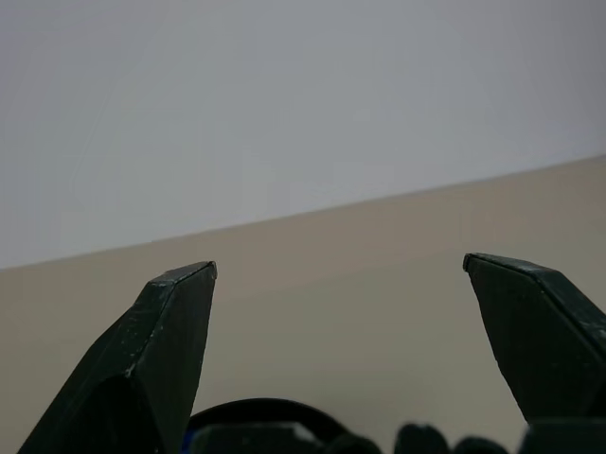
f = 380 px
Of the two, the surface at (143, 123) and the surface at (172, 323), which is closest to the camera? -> The surface at (172, 323)
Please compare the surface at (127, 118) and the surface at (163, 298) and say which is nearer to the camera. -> The surface at (163, 298)
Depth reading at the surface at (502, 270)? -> 8.6 centimeters
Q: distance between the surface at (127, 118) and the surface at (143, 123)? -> 2.0 centimeters
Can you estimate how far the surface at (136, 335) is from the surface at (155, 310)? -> 0.6 centimeters
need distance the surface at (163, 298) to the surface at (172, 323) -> 0.5 centimeters
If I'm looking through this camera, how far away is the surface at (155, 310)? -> 6.8 centimeters
